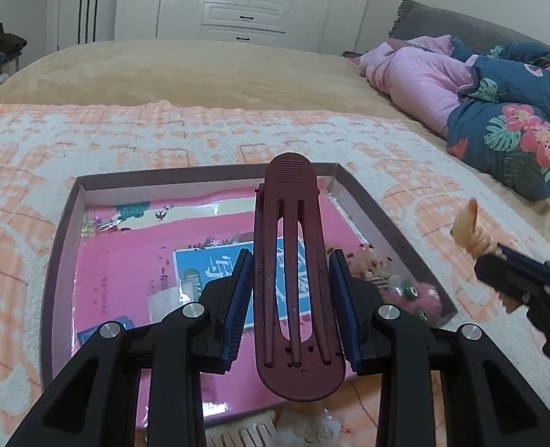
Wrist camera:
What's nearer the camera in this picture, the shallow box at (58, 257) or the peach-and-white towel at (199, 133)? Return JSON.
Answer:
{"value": "shallow box"}
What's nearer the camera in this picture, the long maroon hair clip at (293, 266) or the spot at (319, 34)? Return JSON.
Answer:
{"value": "long maroon hair clip at (293, 266)"}
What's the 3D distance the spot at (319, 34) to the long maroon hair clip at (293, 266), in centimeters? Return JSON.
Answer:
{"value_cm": 284.7}
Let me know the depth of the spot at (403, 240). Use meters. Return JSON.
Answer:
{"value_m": 0.253}
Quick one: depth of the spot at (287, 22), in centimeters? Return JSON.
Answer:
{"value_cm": 210.5}
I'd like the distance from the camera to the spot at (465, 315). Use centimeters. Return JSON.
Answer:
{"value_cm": 22.6}
